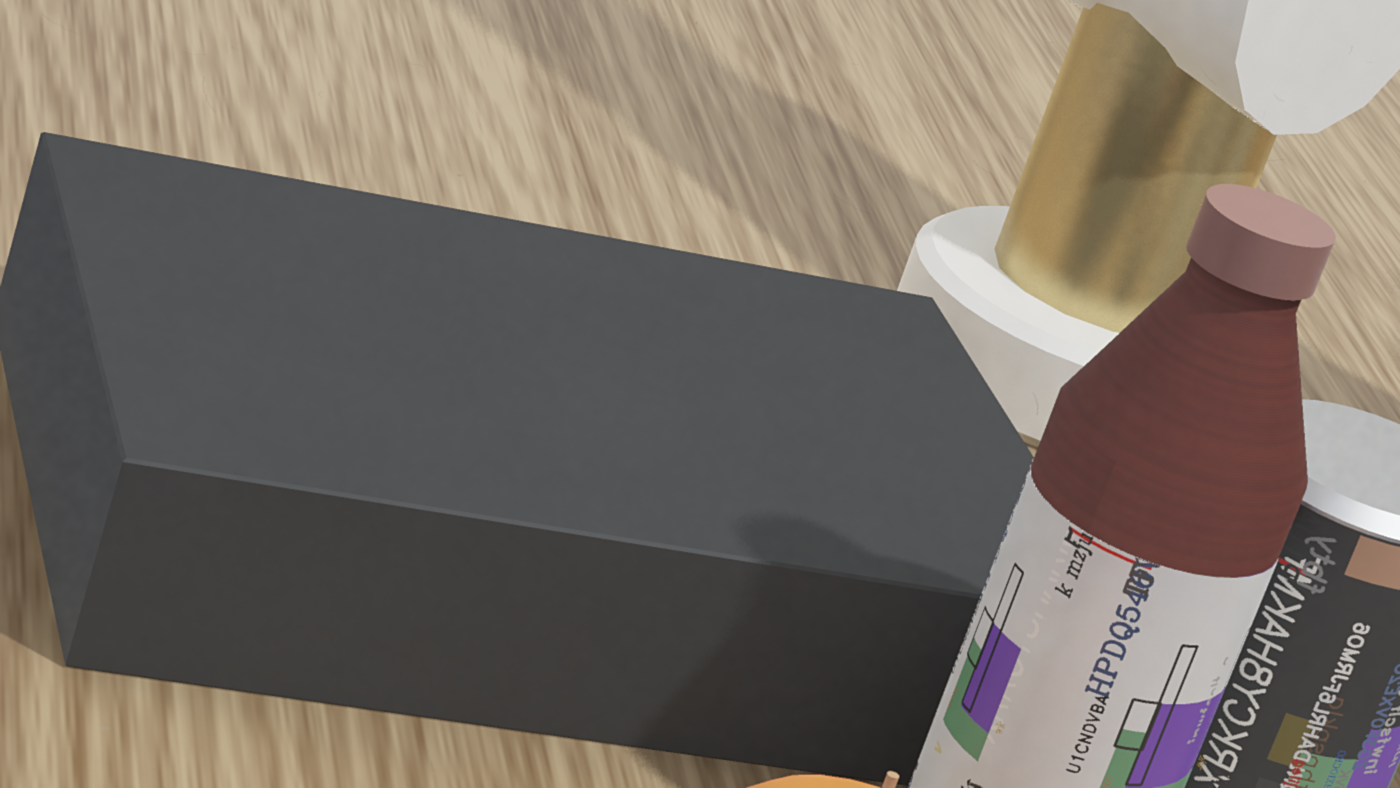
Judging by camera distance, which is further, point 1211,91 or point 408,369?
point 1211,91

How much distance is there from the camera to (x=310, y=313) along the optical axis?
1.041m

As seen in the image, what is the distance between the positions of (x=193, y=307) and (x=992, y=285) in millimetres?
317

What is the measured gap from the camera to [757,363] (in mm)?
1099

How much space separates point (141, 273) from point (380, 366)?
2.50 inches

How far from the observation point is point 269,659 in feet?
3.195

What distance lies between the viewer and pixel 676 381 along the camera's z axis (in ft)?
3.518

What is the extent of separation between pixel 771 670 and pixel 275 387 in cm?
13.6

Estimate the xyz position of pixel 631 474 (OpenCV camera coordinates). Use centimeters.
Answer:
(-1.7, 1.9, 101.4)

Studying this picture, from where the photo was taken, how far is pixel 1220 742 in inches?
38.75

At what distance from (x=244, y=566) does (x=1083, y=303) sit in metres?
0.372

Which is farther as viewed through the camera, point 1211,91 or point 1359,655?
point 1211,91

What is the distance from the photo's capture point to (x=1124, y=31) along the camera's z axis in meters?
1.229

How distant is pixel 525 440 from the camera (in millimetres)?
1013

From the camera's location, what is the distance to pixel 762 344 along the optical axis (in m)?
1.111

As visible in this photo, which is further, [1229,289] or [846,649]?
[846,649]

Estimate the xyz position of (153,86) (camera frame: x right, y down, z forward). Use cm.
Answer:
(-16.8, -9.5, 129.3)
